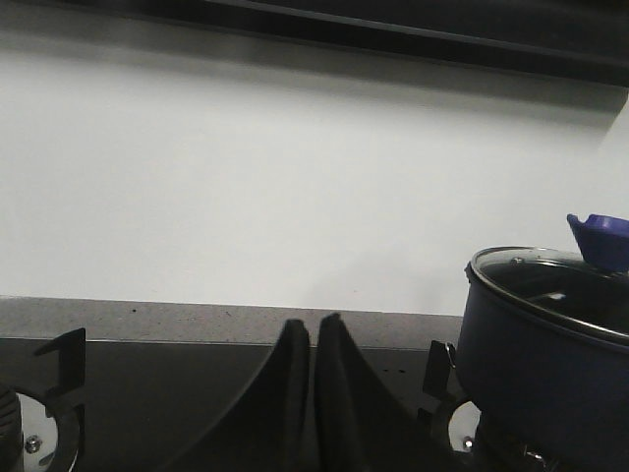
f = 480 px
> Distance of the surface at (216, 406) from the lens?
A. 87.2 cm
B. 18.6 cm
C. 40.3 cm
C. 40.3 cm
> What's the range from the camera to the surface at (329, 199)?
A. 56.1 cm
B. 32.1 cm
A. 56.1 cm
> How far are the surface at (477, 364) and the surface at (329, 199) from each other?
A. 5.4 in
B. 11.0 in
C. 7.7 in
B. 11.0 in
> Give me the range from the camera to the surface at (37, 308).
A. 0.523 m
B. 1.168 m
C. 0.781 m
A. 0.523 m
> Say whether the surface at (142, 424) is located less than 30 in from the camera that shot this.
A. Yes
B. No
A. Yes
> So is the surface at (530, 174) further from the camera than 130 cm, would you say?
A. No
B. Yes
A. No
